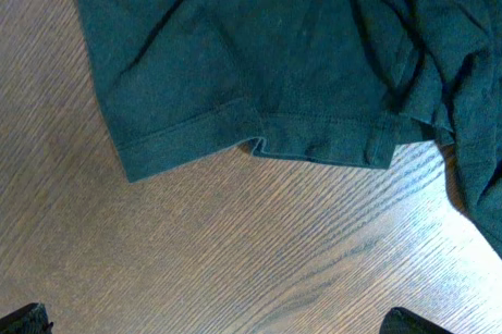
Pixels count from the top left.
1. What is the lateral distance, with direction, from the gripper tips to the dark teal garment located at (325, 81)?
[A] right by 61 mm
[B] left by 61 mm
A
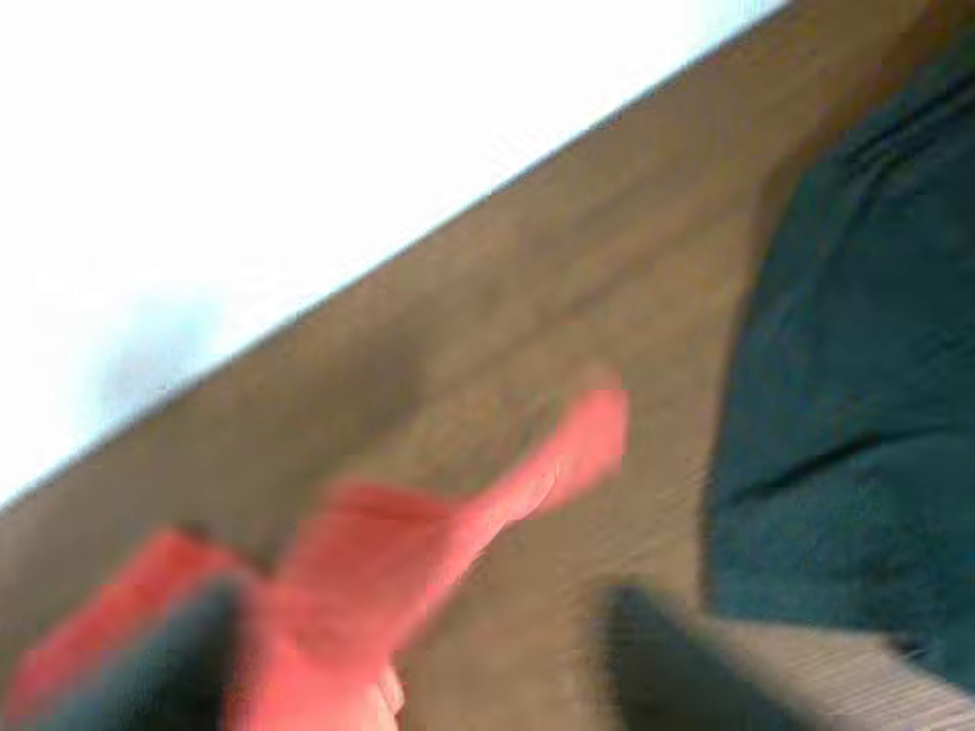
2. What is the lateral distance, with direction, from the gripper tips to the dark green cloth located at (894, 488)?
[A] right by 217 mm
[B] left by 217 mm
A
